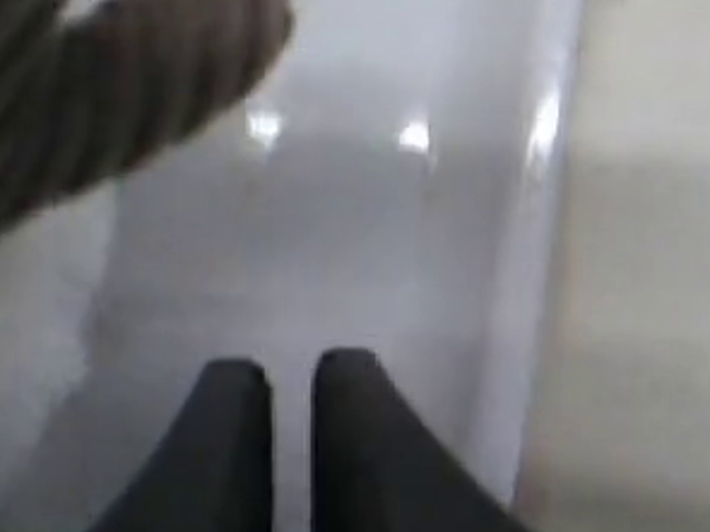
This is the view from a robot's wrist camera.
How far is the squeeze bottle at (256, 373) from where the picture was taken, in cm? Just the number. No squeeze bottle visible
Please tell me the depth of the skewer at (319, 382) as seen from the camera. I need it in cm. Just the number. No skewer in this image
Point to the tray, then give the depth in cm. (547, 97), 18.4 centimetres
